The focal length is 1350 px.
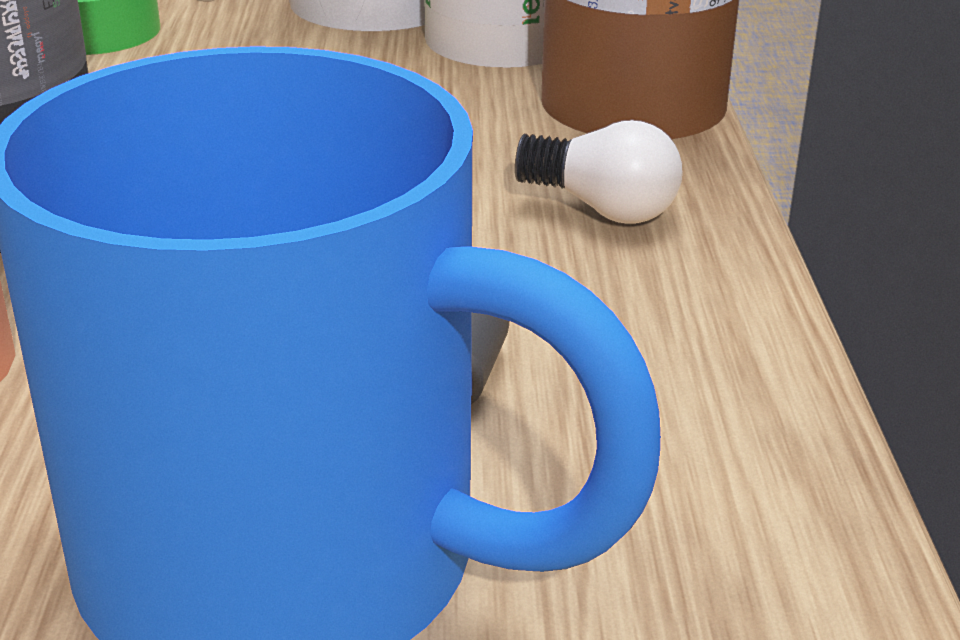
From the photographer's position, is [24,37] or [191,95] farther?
[24,37]

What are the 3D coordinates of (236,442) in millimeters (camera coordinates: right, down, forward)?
(-36, 18, 198)

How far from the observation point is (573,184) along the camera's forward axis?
0.360 m

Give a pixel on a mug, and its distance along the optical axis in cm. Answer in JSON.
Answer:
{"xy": [285, 354], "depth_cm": 19.2}

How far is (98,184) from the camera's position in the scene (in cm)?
23.9

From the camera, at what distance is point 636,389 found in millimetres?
197

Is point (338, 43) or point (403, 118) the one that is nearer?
point (403, 118)

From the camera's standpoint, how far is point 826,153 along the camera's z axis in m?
1.526

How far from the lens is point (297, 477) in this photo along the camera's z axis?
0.204 metres

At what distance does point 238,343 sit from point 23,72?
17.5cm

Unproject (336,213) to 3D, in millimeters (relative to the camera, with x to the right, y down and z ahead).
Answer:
(-27, -20, 257)

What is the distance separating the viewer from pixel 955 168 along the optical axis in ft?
3.742

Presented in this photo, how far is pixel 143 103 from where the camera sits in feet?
0.785

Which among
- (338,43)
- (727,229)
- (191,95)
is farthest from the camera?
(338,43)

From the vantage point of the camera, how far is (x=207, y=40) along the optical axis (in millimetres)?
481

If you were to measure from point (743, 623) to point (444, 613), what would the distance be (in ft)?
0.175

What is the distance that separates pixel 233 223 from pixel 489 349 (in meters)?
0.065
